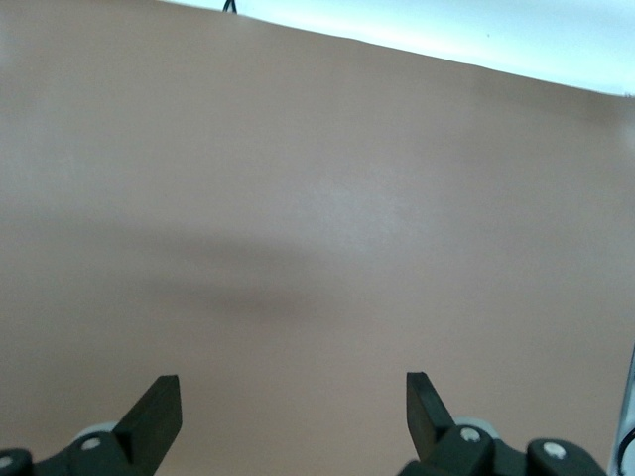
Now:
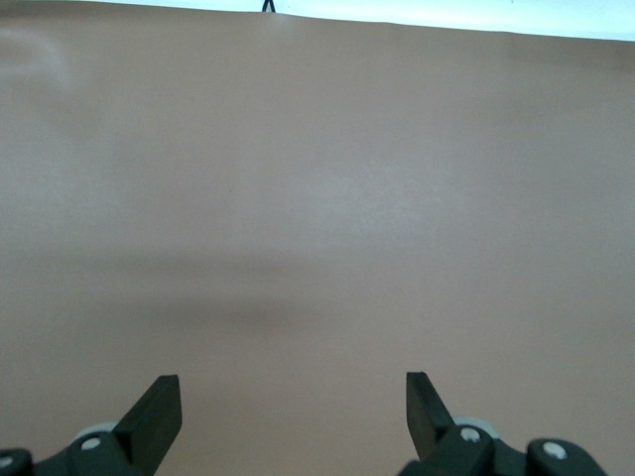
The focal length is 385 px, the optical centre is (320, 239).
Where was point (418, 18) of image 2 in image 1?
[387, 39]
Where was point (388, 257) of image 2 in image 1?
[325, 286]
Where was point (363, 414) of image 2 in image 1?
[279, 449]
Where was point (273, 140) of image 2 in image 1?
[218, 148]
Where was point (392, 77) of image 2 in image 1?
[352, 97]
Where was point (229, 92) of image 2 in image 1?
[177, 91]
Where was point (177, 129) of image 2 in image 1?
[116, 123]
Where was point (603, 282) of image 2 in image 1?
[549, 338]
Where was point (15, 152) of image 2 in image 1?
out of view
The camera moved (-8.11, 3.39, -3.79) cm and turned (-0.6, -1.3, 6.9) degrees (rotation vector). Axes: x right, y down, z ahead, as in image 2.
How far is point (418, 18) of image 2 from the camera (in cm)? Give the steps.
Same point in image 1: (387, 39)
Lens distortion: small
With the camera's turn undone = (387, 39) rotated by (0.6, 1.3, -6.9) degrees = (371, 26)
Parallax in x = 371 − 418 = -47 px
Pixels from centre = 371 − 320 = 51 px
Depth = (focal length × move right − pixels from centre × move ahead) ÷ parallax = (385 × (-8.11) − 51 × (-3.79)) ÷ (-47) = (-3122.35 − (-193.29)) ÷ (-47) = -2929.06 ÷ (-47) = 62.3 cm
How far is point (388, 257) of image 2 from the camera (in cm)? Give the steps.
Same point in image 1: (325, 286)
Lens distortion: small
With the camera's turn undone = (325, 286) rotated by (0.6, 1.3, -6.9) degrees = (339, 280)
Parallax in x = 339 − 388 = -49 px
Pixels from centre = 339 − 320 = 19 px
Depth = (focal length × move right − pixels from centre × move ahead) ÷ parallax = (385 × (-8.11) − 19 × (-3.79)) ÷ (-49) = (-3122.35 − (-72.01)) ÷ (-49) = -3050.34 ÷ (-49) = 62.3 cm
